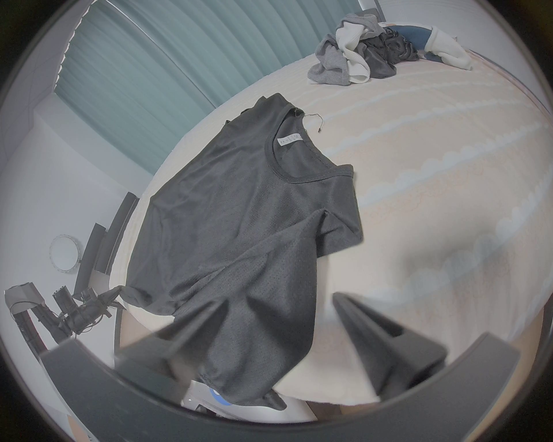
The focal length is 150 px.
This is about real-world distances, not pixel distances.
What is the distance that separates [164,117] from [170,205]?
1836mm

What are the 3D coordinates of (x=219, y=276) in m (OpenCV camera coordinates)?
(-0.065, 0.064, 0.160)

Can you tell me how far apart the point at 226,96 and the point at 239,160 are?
153.9 cm

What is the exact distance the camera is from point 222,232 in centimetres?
17.3

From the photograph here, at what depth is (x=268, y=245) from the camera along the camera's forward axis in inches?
5.88

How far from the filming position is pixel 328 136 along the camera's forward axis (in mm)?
172

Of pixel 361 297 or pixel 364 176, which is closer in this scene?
pixel 361 297

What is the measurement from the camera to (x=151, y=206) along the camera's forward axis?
0.45m

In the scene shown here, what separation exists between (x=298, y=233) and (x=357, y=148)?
0.11 m

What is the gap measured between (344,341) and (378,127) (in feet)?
0.70

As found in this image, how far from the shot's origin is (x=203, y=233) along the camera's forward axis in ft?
0.64

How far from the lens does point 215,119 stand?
0.68m

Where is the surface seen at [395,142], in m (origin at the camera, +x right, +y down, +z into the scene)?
(0.125, -0.081, 0.119)

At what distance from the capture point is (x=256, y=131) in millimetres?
265

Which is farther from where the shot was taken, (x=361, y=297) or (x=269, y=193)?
(x=269, y=193)

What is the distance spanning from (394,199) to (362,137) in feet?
0.30

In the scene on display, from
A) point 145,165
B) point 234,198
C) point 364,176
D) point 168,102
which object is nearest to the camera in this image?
point 364,176

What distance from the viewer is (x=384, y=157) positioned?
11.9cm

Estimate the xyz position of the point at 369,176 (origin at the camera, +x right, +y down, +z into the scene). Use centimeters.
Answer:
(8.5, -4.0, 11.9)

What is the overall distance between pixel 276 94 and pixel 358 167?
0.858 ft

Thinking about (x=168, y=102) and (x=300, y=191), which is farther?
(x=168, y=102)

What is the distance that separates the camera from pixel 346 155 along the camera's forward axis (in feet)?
0.47

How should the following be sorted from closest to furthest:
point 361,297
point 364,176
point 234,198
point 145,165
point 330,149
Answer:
point 361,297
point 364,176
point 330,149
point 234,198
point 145,165
